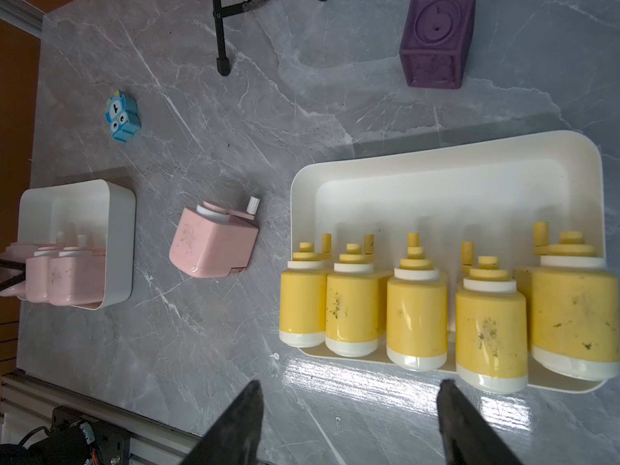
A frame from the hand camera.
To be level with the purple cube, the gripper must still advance 0.232 metres.
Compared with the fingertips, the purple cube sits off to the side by 0.076 metres right.
